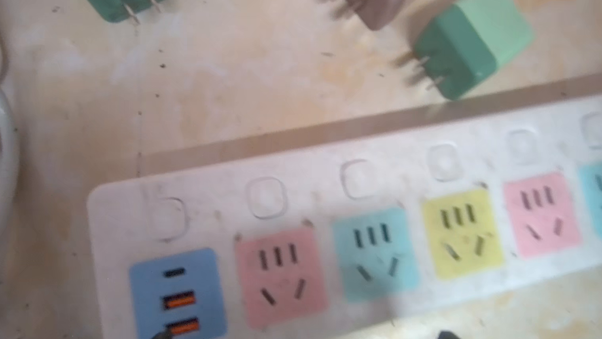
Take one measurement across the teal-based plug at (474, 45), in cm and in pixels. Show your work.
Actual size ≈ 3.9 cm
Edges: (448, 8), (494, 73)
Apparent size = √((494 - 448)² + (73 - 8)²) = 80 px
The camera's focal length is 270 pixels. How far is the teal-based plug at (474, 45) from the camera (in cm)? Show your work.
Distance = focal length × actual size / apparent size = 270 × 3.9 / 80 = 13.2 cm
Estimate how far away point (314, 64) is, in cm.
15.6
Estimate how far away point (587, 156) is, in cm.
13.2
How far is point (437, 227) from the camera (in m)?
0.121
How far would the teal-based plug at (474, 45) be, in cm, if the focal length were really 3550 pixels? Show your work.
Distance = focal length × actual size / apparent size = 3550 × 3.9 / 80 = 173.1 cm
